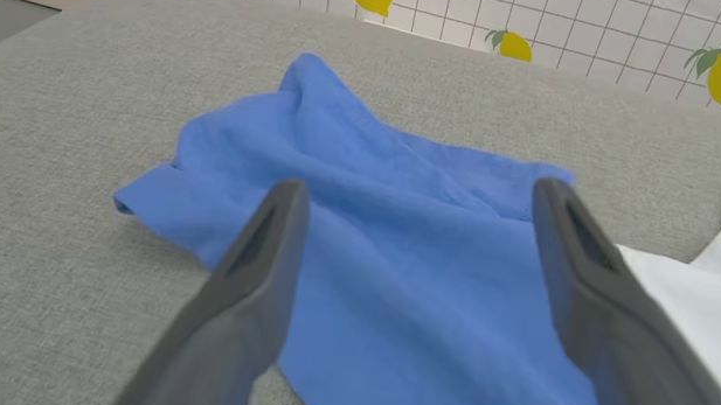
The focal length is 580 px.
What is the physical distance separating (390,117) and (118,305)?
0.531ft

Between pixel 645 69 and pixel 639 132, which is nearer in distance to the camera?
pixel 639 132

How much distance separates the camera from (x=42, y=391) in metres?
0.18

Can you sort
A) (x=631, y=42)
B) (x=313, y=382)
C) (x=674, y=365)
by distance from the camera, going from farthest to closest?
(x=631, y=42)
(x=313, y=382)
(x=674, y=365)

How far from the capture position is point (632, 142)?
0.32m

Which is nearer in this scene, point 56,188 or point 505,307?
point 505,307

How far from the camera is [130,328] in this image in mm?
195

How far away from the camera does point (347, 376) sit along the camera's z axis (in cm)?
18.5

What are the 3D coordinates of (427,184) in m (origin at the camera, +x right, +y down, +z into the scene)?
(0.027, -0.008, 0.230)

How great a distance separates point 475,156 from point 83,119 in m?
0.19

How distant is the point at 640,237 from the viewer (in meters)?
0.25

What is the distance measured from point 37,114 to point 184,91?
0.07 meters

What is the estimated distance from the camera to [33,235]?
221mm

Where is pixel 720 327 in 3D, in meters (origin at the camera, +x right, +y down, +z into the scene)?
(0.134, 0.047, 0.206)

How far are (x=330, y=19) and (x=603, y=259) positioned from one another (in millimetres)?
372

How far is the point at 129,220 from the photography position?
23.0cm

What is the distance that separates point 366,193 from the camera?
21.4 cm
